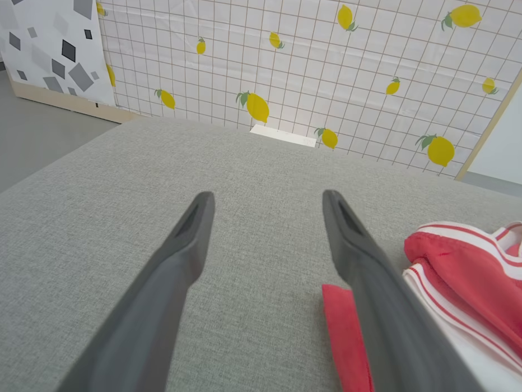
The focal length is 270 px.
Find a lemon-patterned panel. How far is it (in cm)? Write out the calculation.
Pixel: (292, 56)
Opposite edges: (104, 9), (506, 92)
Apparent size = √((506 − 104)² + (92 − 9)²) = 410 px
Physical size ≈ 120.3 cm
Distance from the camera = focal length × physical size ÷ apparent size = 270 × 120.3 ÷ 410 = 79.2 cm
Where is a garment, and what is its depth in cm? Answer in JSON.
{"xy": [487, 268], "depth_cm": 16.3}
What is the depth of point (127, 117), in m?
1.081
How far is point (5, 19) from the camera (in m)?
0.972
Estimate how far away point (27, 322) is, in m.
0.166
